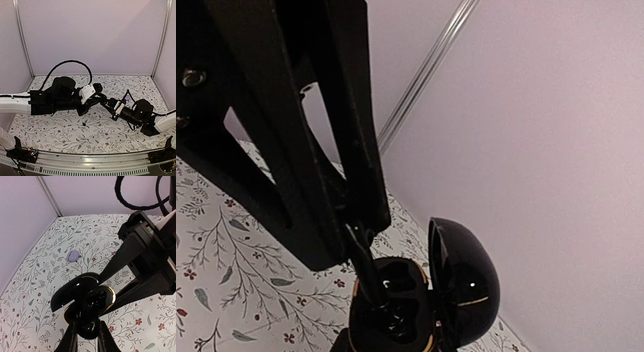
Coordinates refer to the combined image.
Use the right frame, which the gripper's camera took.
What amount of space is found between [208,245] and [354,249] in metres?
0.347

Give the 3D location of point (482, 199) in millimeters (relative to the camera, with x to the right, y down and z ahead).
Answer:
(165, 53, 697)

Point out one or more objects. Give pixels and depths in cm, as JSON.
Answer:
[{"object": "charging case", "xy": [402, 296], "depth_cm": 8.4}]

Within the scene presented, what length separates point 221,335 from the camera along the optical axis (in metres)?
0.240

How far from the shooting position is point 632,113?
509mm

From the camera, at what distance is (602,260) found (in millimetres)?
503

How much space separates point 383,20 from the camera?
713mm

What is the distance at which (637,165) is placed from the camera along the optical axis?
490 mm

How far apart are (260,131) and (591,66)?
70.4 cm

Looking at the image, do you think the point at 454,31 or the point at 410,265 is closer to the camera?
the point at 410,265

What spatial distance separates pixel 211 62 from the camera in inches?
2.24

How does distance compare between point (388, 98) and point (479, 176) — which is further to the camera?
point (388, 98)

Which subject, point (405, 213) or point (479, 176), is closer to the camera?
point (479, 176)

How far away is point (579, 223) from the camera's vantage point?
548mm

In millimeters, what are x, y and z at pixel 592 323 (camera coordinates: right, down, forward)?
(353, 277, 483)

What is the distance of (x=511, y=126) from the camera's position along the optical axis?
68.1cm

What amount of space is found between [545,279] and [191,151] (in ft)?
2.072

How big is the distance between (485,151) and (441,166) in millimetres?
129
